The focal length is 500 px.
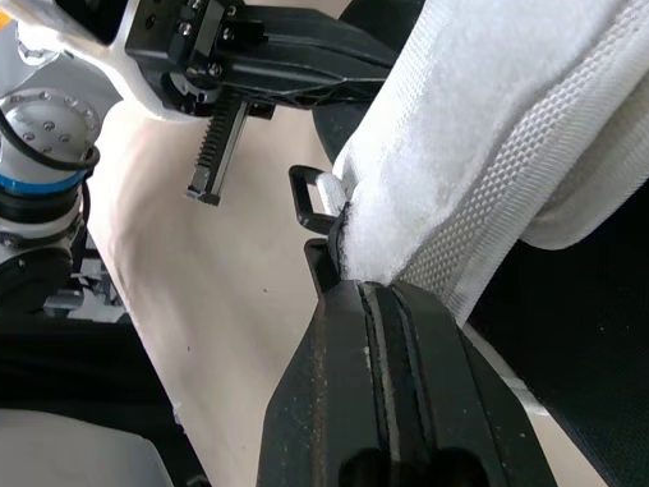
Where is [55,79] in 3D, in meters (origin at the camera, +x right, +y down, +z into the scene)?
(-0.128, -0.078, 0.239)

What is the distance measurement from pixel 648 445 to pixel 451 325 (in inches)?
2.59

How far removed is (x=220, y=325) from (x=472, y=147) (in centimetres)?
21.2

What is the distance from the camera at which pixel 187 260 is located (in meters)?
0.298

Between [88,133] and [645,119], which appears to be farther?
[88,133]

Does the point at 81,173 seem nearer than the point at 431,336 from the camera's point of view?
No

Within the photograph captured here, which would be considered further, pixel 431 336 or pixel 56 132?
pixel 56 132

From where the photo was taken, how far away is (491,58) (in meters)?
0.075

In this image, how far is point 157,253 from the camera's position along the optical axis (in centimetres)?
32.7

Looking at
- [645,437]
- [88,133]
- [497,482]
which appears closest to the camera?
[497,482]

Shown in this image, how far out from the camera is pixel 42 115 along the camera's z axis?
246mm

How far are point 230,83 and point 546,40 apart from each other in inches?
5.44

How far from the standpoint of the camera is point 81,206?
13.24 inches

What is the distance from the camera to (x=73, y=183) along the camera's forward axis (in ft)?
0.964

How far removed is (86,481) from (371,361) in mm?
274

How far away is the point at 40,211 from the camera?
0.977ft

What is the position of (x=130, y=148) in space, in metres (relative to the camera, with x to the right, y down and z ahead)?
(-0.146, -0.071, 0.379)

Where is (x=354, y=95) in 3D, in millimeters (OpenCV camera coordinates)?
(10, -49, 166)

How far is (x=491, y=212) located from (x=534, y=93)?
0.020 meters

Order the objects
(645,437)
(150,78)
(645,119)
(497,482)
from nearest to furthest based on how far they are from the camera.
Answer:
1. (497,482)
2. (645,119)
3. (645,437)
4. (150,78)

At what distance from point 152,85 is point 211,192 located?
47 millimetres

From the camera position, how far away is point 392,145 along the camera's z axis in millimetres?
93

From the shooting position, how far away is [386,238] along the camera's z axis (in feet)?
0.308
